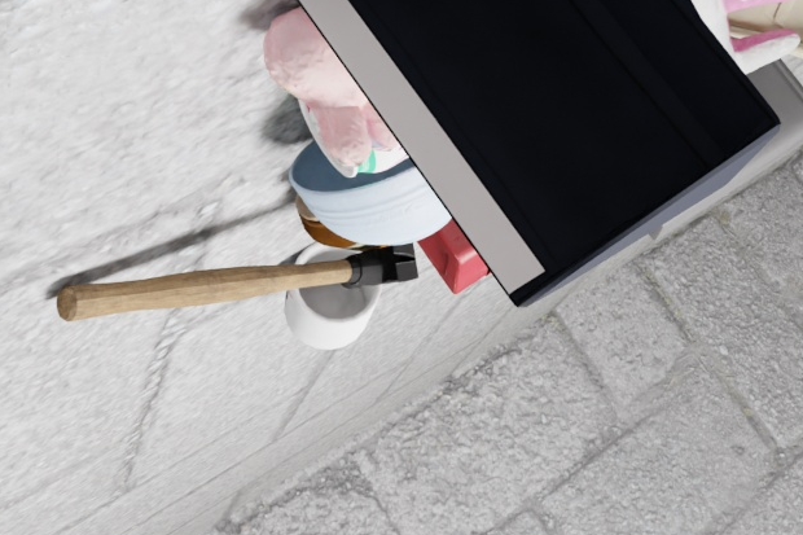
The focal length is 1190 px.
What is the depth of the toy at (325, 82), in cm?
73.6
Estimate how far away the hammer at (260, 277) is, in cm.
96.8
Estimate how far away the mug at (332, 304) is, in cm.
123.5
